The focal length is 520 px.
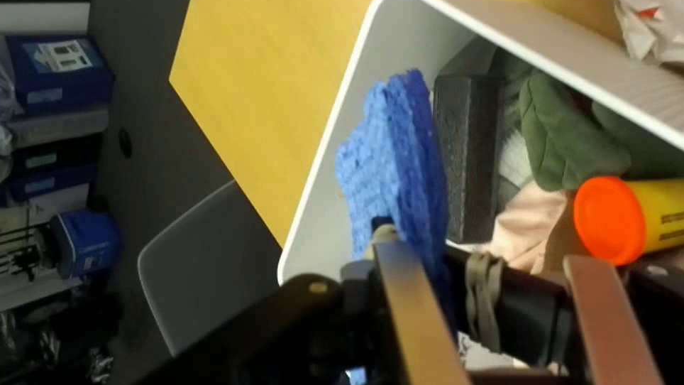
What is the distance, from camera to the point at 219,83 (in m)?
0.76

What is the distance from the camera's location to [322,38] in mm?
588

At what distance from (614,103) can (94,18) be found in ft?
12.49

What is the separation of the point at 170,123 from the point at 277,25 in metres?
2.52

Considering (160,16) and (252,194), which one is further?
(160,16)

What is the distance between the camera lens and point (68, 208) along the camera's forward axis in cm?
419.4

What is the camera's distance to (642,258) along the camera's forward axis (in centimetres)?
31.4

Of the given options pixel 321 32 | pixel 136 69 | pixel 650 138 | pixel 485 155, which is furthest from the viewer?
pixel 136 69

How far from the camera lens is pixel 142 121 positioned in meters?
3.25

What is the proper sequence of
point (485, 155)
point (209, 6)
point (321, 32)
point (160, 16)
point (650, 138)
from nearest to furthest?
point (650, 138)
point (485, 155)
point (321, 32)
point (209, 6)
point (160, 16)

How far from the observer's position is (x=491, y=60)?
0.42m

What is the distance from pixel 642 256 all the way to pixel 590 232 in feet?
0.10

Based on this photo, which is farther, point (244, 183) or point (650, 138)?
point (244, 183)

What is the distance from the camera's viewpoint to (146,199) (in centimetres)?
350.5

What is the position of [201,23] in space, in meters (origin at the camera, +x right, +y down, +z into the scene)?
(-0.208, -0.250, 0.753)

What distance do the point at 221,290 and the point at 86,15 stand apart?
11.156 ft

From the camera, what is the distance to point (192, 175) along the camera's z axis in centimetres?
291.1

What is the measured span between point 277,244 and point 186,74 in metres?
0.31

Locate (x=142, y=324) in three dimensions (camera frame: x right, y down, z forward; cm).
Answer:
(-157.4, 103.6, 404.6)

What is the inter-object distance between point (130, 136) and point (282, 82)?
3.09 m

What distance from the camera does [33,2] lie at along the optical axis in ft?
10.51

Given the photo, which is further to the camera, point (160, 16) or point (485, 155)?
point (160, 16)

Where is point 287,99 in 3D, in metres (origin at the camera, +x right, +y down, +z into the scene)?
(-0.070, -0.118, 0.654)
